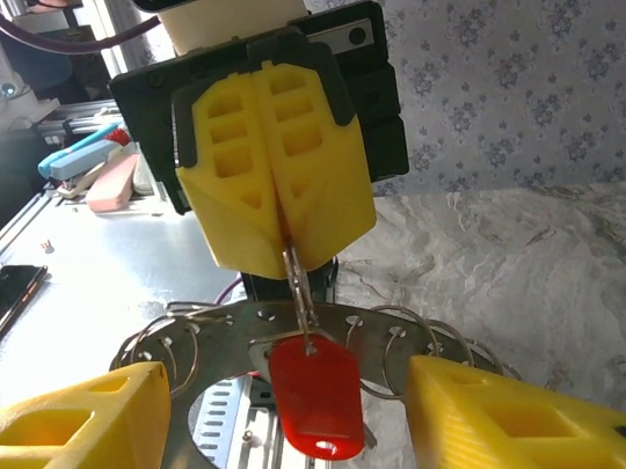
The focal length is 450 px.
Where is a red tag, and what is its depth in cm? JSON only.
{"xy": [315, 386], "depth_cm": 12.9}
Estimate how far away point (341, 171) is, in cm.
11.2
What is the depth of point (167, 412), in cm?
9.0
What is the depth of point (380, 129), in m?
0.174
